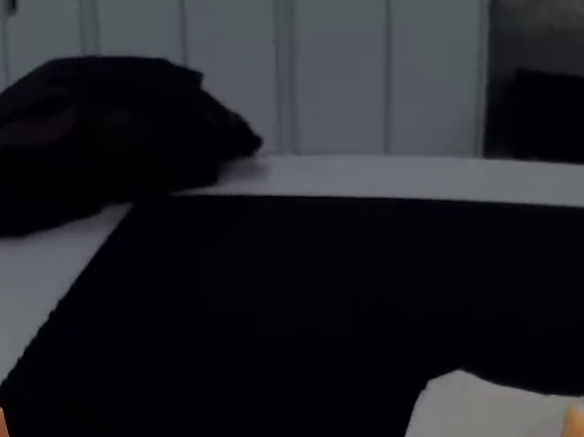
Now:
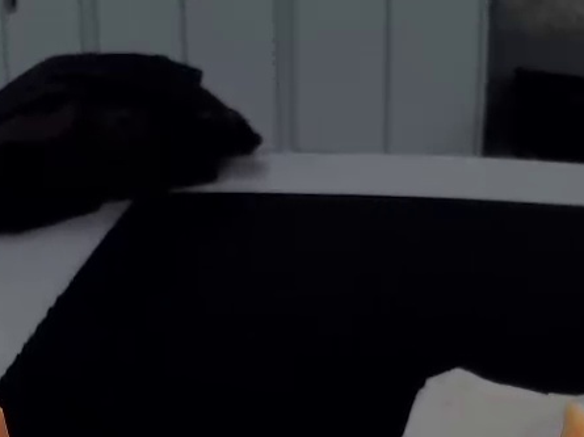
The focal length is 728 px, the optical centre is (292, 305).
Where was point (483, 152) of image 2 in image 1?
[484, 154]
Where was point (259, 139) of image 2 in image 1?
[259, 142]
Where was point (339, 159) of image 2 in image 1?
[339, 161]
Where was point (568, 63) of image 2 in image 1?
[569, 64]
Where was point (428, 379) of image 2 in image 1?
[430, 381]
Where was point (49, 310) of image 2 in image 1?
[50, 313]
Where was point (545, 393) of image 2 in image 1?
[545, 394]
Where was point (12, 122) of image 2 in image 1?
[13, 126]
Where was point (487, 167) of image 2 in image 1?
[488, 168]
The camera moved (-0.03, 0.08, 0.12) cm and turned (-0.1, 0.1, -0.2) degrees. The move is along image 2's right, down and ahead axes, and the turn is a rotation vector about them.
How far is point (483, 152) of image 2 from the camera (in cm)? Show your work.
Match in image 1: (484, 154)
Lens distortion: too large to triangulate
Depth by eye ≈ 352.3 cm
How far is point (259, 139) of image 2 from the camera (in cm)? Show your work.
Match in image 1: (259, 142)
Lens distortion: small
Without the rotation = (259, 142) rotated by (0.1, -0.1, 0.2) degrees = (258, 141)
Parallax in y = 141 - 139 = 2 px, too small to triangulate
Depth by eye ≈ 106.5 cm
